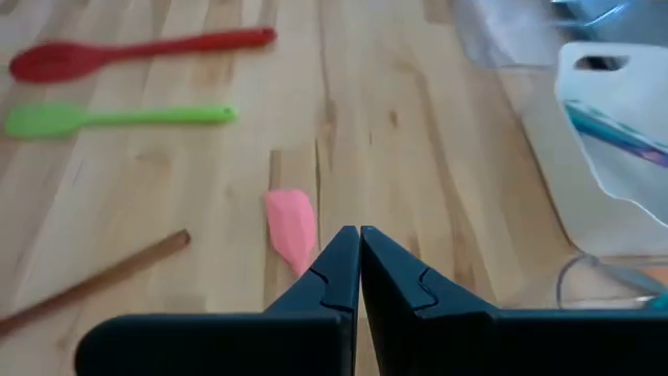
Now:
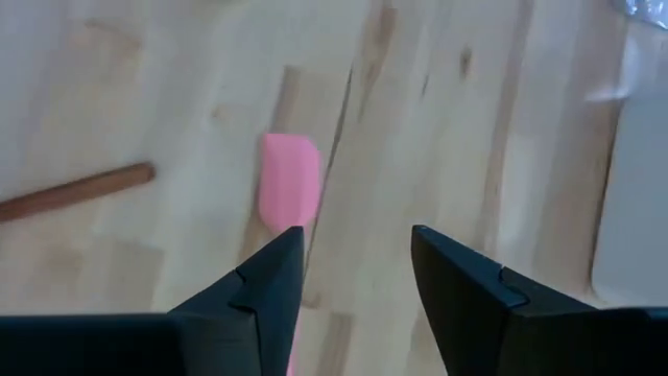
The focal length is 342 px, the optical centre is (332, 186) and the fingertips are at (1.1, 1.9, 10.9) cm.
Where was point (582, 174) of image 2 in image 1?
[517, 165]
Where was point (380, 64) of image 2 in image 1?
[334, 133]
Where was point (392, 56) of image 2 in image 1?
[341, 127]
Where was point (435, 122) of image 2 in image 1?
[387, 159]
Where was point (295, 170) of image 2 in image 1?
[294, 213]
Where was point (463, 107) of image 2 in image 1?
[404, 145]
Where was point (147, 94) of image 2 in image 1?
[178, 188]
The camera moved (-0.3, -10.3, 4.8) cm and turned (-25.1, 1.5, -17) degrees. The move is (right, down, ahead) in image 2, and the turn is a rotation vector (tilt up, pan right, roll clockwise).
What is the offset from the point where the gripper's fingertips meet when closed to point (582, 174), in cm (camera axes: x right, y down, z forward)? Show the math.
Same point in image 1: (517, 165)
Lens distortion: small
Without the rotation = (517, 165) rotated by (25.1, -1.5, 17) degrees = (543, 66)
Shift in y = 66 − 174 = -108 px
Pixels from centre = 66 − 186 = -120 px
Depth = (focal length × move down − pixels from centre × move ahead) / shift = (342 × (-10.3) − (-120) × 4.8) / (-108) = (-3522.6 − (-576)) / (-108) = -2946.6 / (-108) = 27.3 cm
Right of the camera ≈ 20.3 cm
Down from the camera ≈ -0.9 cm
From the fingertips = (right, down, depth) − fingertips = (20.3, -0.9, 27.3) − (1.1, 1.9, 10.9) = (19.2, -2.8, 16.4) cm
If I closed now, would that point be between the fingertips? no
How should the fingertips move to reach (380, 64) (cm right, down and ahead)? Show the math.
Same point in image 1: (334, 133)
Lens distortion: small
Without the rotation = (334, 133) rotated by (25.1, -1.5, 17) degrees = (368, -39)
Shift in y = -39 − 64 = -103 px
Pixels from centre = -39 − 186 = -225 px
Depth = (focal length × move down − pixels from centre × move ahead) / shift = (342 × (-10.3) − (-225) × 4.8) / (-103) = (-3522.6 − (-1080)) / (-103) = -2442.6 / (-103) = 23.7 cm
Right of the camera = (x − centre x) × depth / focal length = (380 − 332) × 23.7 / 342 = 3.3 cm
Down from the camera = (y − centre y) × depth / focal length = (64 − 186) × 23.7 / 342 = -8.5 cm
From the fingertips = (right, down, depth) − fingertips = (3.3, -8.5, 23.7) − (1.1, 1.9, 10.9) = (2.2, -10.4, 12.8) cm
If I closed now, would that point be between the fingertips? no
